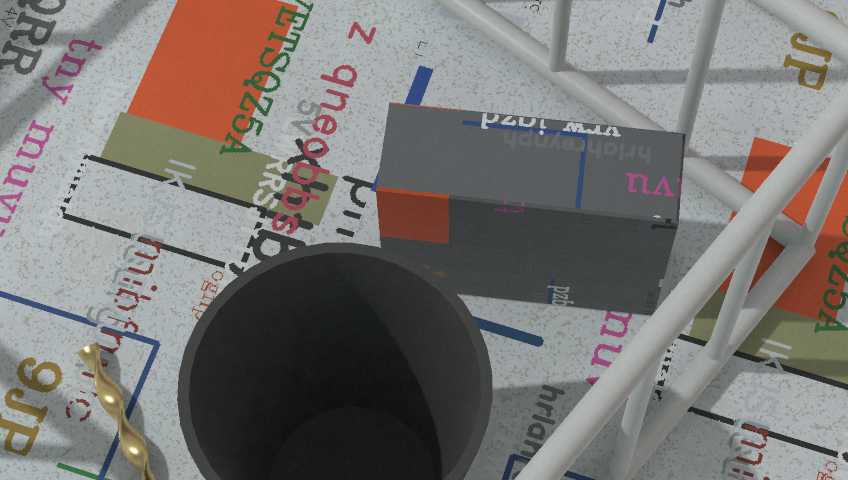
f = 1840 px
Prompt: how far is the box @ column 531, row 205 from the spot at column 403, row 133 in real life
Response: about 0.042 m

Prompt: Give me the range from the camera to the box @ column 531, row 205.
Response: about 0.513 m

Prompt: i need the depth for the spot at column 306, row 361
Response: about 0.529 m

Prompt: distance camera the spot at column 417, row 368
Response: about 0.522 m

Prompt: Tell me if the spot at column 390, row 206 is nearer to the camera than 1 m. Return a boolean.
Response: true

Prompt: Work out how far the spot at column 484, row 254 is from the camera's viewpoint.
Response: about 0.547 m

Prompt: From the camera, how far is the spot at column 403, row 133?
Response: about 0.523 m

